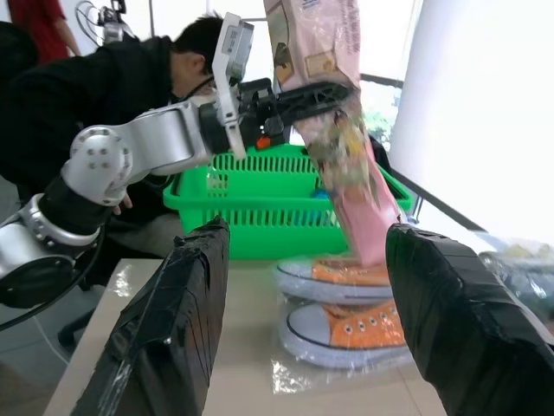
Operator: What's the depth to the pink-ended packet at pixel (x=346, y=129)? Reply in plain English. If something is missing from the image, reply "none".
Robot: Roughly 12.4 inches from the viewpoint.
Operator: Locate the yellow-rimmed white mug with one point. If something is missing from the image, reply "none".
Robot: none
